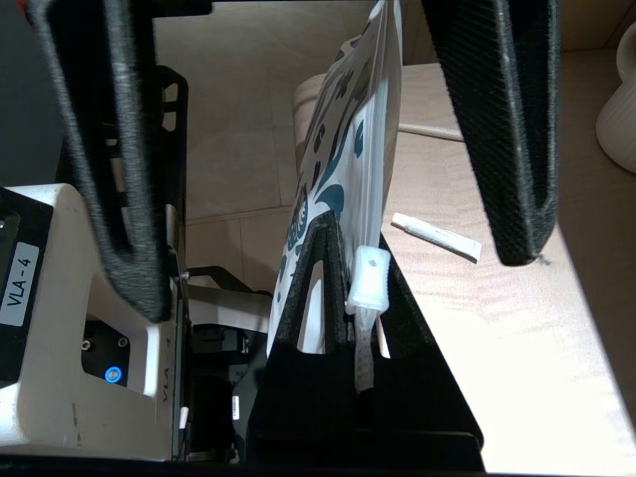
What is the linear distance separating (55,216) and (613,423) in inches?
14.99

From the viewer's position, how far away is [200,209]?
125.9cm

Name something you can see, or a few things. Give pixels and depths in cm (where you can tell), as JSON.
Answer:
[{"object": "small white tube", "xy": [436, 236], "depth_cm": 35.5}, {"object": "white slider", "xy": [368, 278]}, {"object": "printed bag", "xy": [343, 152]}]

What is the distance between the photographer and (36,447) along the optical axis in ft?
0.66

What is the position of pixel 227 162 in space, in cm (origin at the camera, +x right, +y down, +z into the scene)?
(-28.3, -23.7, 133.2)

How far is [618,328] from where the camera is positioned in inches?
12.90

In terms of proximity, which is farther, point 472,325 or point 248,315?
point 248,315

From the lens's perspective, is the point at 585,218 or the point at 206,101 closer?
the point at 585,218

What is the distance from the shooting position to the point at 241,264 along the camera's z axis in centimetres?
116.7

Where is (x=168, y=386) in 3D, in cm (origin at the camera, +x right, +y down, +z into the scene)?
(-14.5, 14.4, 41.0)

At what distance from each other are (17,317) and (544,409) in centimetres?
32.8

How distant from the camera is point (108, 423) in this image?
0.897 ft

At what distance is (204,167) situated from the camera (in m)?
1.33

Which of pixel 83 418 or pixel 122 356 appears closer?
pixel 83 418

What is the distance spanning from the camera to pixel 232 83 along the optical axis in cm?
148.9

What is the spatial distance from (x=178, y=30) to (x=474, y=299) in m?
1.69

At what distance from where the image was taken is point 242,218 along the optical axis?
123.5 cm

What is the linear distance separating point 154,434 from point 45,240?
0.715 ft
